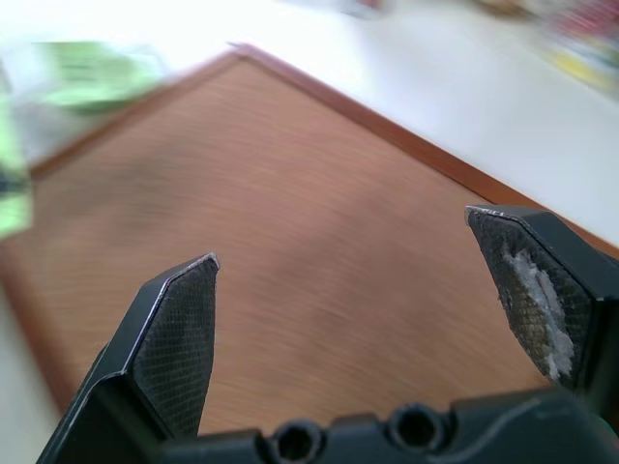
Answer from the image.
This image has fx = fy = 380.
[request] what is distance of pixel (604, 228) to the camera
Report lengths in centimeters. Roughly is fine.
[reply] 25
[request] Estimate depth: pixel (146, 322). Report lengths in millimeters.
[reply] 68
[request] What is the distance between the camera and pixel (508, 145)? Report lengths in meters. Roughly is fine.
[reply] 0.30
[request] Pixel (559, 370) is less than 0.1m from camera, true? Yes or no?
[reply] Yes.
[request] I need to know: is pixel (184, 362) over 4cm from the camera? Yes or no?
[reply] Yes.
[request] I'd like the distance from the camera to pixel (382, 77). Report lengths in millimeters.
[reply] 352
